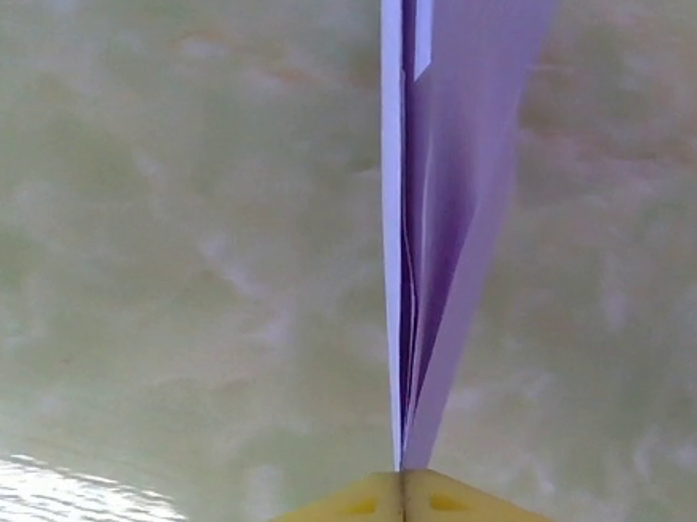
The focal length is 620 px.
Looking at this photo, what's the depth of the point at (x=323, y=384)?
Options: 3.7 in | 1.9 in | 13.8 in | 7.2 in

7.2 in

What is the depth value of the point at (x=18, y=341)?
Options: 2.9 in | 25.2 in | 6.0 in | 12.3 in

6.0 in

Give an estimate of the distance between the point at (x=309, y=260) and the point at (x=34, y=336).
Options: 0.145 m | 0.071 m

0.071 m

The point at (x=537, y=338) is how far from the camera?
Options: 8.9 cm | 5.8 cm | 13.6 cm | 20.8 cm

20.8 cm

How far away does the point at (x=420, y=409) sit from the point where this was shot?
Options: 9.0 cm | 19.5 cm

19.5 cm

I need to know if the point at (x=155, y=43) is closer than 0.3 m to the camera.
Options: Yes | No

Yes

